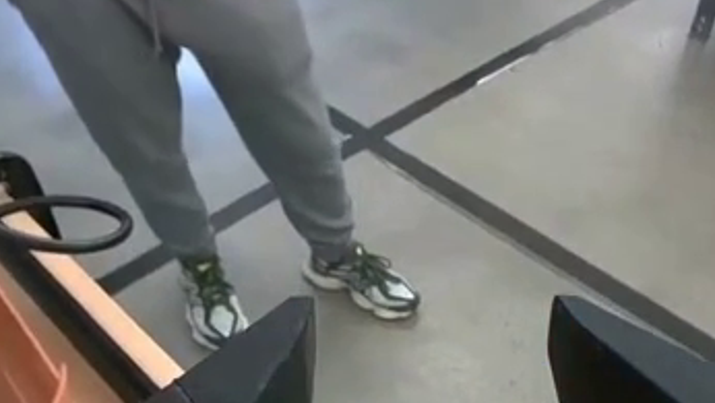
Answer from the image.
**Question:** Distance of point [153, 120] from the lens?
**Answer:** Measured from the camera, point [153, 120] is 44.6 inches away.

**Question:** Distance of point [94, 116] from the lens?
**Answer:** Measured from the camera, point [94, 116] is 43.7 inches away.

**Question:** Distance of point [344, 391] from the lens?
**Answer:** Measured from the camera, point [344, 391] is 56.0 inches away.

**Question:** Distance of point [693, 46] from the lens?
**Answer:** Measured from the camera, point [693, 46] is 100.4 inches away.

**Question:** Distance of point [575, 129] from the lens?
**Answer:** Measured from the camera, point [575, 129] is 84.4 inches away.

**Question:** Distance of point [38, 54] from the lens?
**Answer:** Measured from the camera, point [38, 54] is 97.6 inches away.

